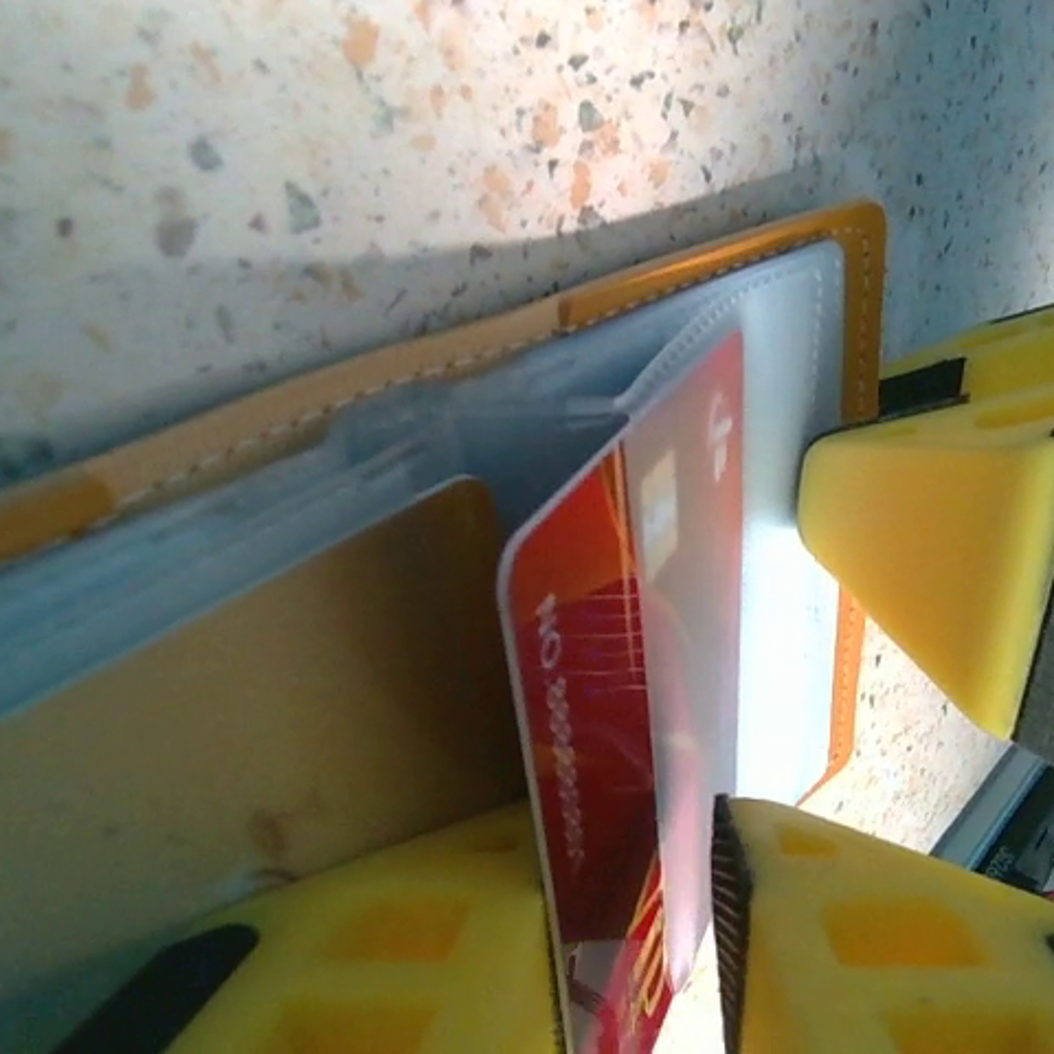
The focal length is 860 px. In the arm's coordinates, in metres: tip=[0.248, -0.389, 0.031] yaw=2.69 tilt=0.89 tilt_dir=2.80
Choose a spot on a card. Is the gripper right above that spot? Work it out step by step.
Card: at (620, 580)
Going straight down, the gripper lands at: (648, 839)
Error right in the picture ≈ -0.007 m
Error up in the picture ≈ 0.035 m
Picture right, in the arm's axes = (cos(yaw), sin(yaw)) = (cos(2.69), sin(2.69)) = (-0.900, 0.436)
Picture up, in the arm's axes = (-sin(yaw), cos(yaw)) = (-0.436, -0.900)
Move = error right × picture right + error up × picture up = -0.007 × (-0.900, 0.436) + 0.035 × (-0.436, -0.900) = (-0.009, -0.035) m
Goal = tip + move = (0.248, -0.389) + (-0.009, -0.035) = (0.239, -0.424) m
Distance to move = √((-0.009)² + (-0.035)²) = 0.036 m
Lined up (within 0.02 m)? 0.036 ≥ 0.02, so no
